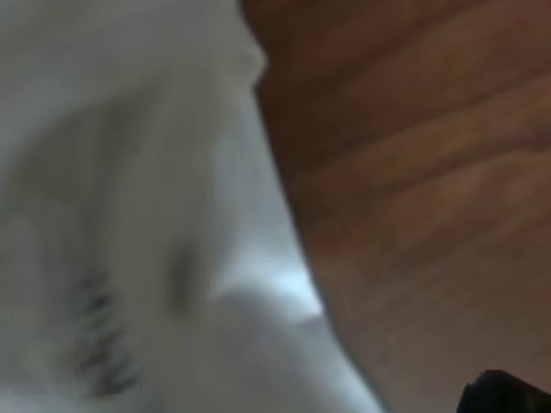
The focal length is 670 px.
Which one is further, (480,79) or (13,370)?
(480,79)

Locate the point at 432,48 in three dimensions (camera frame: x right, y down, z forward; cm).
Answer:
(4.3, -4.4, 19.6)

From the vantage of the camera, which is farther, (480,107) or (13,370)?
(480,107)

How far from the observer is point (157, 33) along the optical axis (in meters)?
0.185

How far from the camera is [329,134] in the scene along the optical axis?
0.628 feet

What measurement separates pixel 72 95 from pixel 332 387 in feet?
0.353

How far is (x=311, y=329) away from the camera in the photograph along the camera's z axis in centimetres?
18.9

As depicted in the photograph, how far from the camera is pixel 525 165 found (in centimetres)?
19.8

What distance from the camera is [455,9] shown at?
0.647 ft

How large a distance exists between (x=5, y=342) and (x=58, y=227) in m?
0.035

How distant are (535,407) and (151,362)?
114 millimetres

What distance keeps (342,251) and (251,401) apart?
0.048 metres

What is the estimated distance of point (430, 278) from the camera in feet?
0.635

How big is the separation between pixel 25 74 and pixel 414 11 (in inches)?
4.38

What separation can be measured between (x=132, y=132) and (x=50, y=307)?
54 mm

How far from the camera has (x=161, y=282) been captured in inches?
7.22

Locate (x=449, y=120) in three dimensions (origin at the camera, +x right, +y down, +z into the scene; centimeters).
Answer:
(4.7, -2.4, 19.6)

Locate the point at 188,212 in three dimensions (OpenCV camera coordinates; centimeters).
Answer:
(-2.5, 0.2, 18.5)

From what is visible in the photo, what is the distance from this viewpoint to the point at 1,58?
0.179 meters

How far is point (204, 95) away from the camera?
0.613 ft
